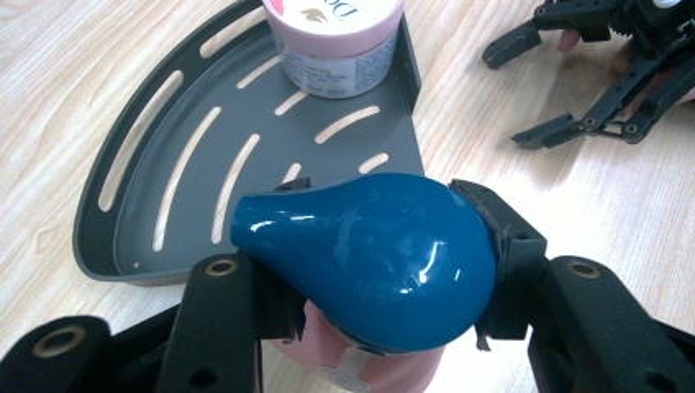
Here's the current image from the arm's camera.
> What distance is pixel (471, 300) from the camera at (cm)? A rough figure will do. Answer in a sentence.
The distance from the camera to pixel (471, 300) is 7 centimeters.
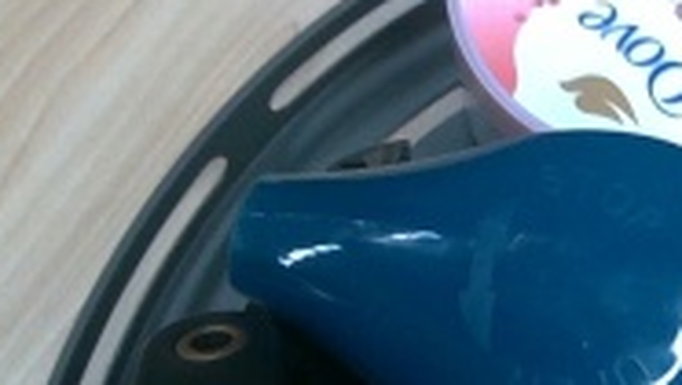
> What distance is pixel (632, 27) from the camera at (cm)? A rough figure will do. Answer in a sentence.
The distance from the camera to pixel (632, 27) is 18 centimeters.
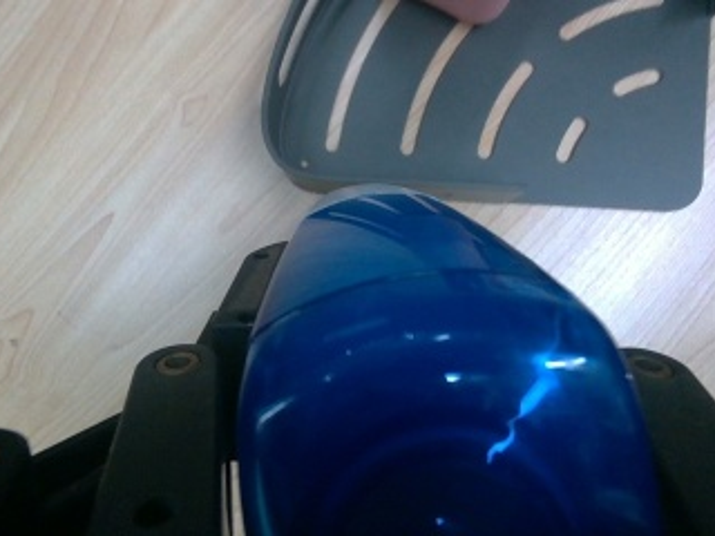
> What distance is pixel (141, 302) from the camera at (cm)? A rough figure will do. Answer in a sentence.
The distance from the camera to pixel (141, 302) is 27 centimeters.
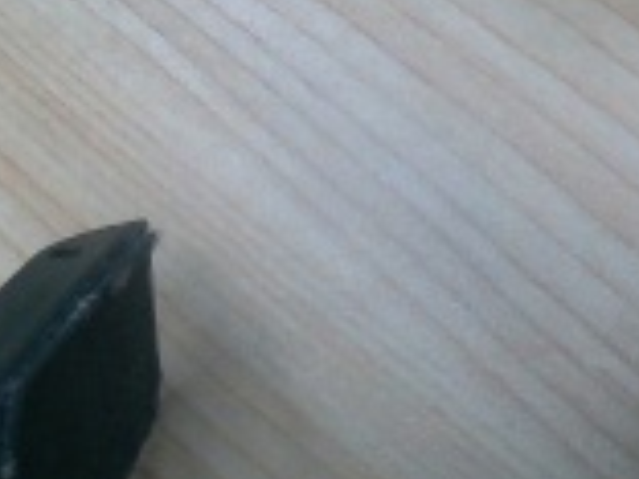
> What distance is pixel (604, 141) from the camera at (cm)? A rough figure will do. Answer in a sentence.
The distance from the camera to pixel (604, 141) is 12 centimeters.
